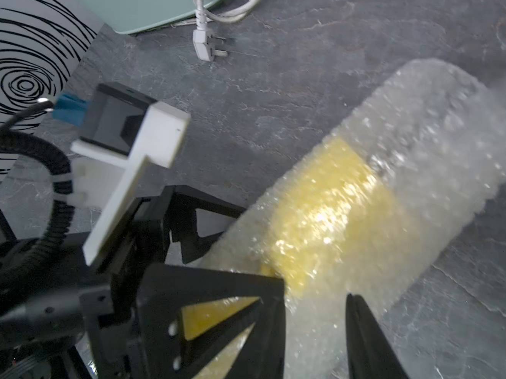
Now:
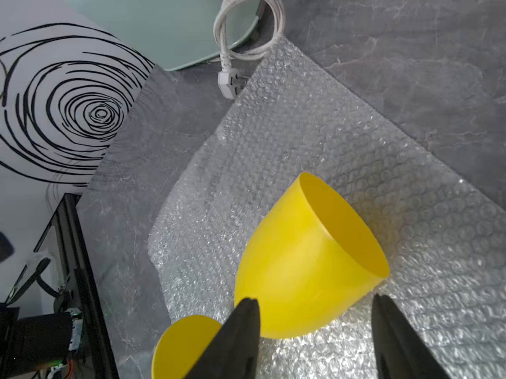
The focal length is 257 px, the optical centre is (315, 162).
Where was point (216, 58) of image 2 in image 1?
[184, 20]
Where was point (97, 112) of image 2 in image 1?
[20, 83]
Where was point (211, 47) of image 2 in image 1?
[179, 7]
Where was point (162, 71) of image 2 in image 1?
[113, 37]
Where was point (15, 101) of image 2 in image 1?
out of view
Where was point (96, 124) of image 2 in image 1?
[19, 97]
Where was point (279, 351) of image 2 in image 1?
hidden
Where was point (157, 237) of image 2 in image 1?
hidden
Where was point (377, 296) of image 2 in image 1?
on the gripper
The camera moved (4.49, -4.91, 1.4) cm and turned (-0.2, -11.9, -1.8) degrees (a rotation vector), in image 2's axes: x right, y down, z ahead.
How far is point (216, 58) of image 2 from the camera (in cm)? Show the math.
Same point in image 1: (184, 20)
Lens distortion: small, but non-square pixels can throw off triangulation
Depth: about 38.4 cm
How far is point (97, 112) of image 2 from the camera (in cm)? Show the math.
Same point in image 1: (20, 83)
Lens distortion: small
With the camera's turn undone = (20, 83) rotated by (0.2, 11.9, 1.8) degrees = (123, 89)
Disparity in x = 123 - 97 = 26 px
Pixels from centre = 123 - 315 = -192 px
Depth = (focal length * move right - pixels from centre * move ahead) / disparity = (257 * 4.49 - (-192) * 1.4) / 26 = (1153.93 - (-268.8)) / 26 = 1422.73 / 26 = 54.7 cm
